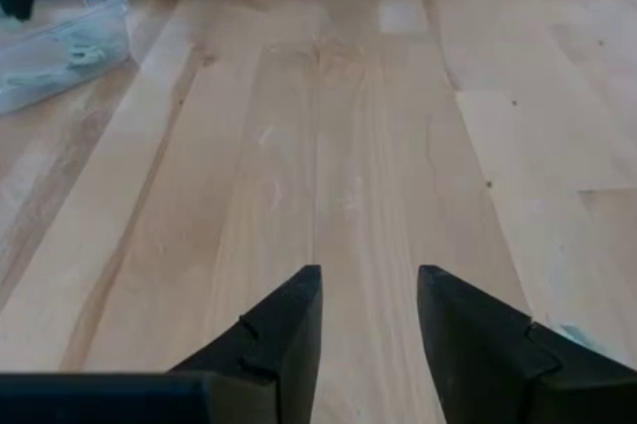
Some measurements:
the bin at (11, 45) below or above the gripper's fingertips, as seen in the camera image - Above
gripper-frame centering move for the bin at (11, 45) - Left 22.5 centimetres and up 5.2 centimetres
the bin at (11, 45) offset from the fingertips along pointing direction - 22.4 centimetres
